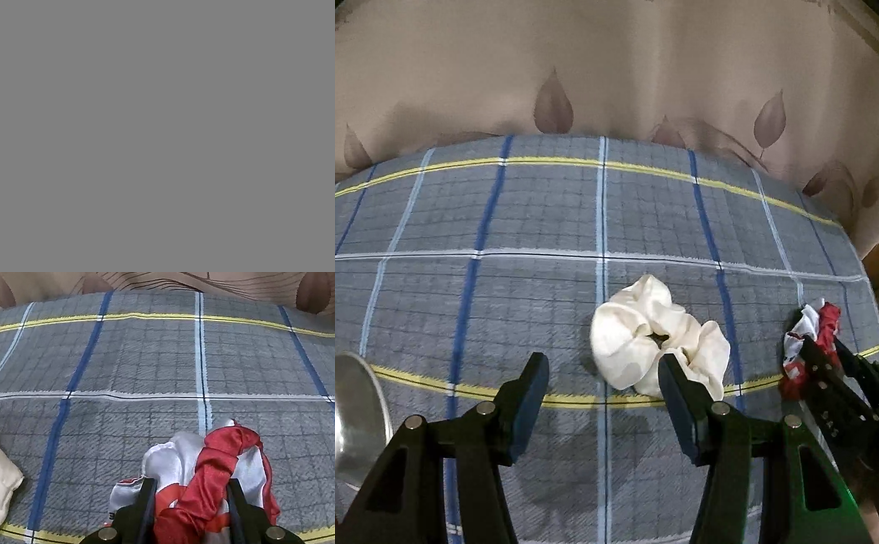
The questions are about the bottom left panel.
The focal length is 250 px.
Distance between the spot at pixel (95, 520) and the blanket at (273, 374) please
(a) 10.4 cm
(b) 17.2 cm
(b) 17.2 cm
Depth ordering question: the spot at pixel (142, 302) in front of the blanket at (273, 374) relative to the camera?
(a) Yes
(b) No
(b) No
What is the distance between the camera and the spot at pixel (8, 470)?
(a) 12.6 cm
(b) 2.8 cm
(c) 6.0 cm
(a) 12.6 cm
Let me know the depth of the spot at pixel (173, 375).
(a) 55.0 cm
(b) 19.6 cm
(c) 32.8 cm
(b) 19.6 cm
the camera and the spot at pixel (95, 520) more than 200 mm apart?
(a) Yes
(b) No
(b) No
